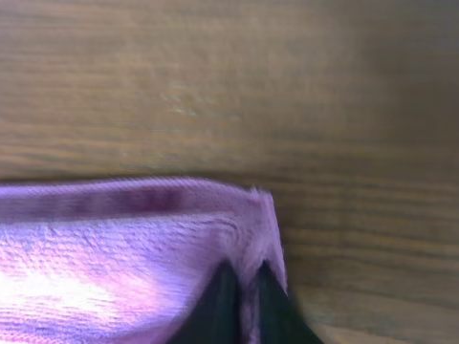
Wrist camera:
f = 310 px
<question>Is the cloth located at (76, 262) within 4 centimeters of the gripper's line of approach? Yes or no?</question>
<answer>No.</answer>
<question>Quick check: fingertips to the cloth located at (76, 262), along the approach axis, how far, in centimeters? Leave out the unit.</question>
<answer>3.0</answer>
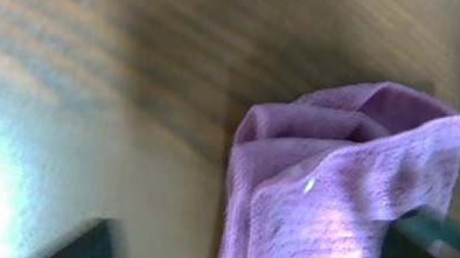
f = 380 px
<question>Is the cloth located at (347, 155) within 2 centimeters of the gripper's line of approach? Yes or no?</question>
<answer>No.</answer>
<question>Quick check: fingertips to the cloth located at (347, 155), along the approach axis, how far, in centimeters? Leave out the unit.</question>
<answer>6.3</answer>
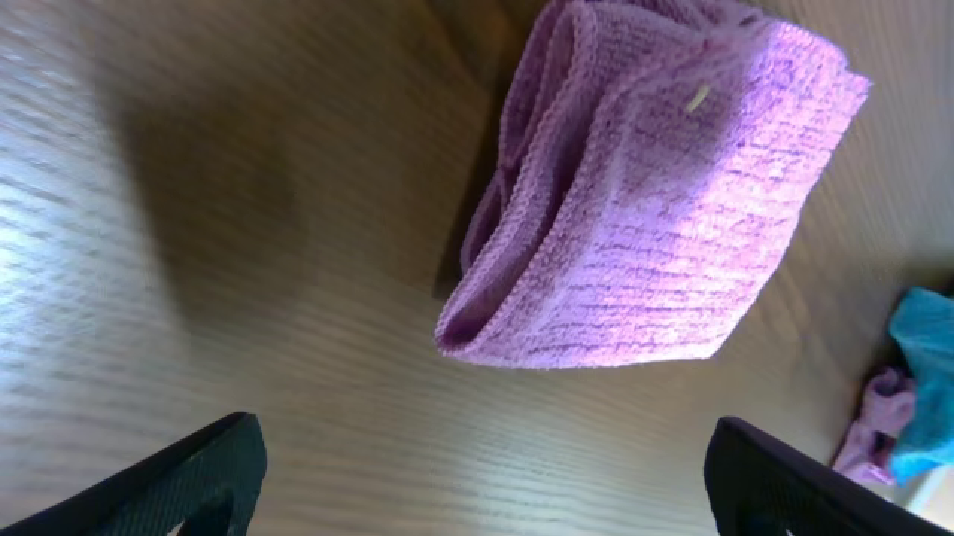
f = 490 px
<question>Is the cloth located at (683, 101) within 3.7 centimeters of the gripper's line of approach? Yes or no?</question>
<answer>No.</answer>
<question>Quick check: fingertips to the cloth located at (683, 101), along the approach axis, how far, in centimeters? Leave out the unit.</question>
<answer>4.5</answer>
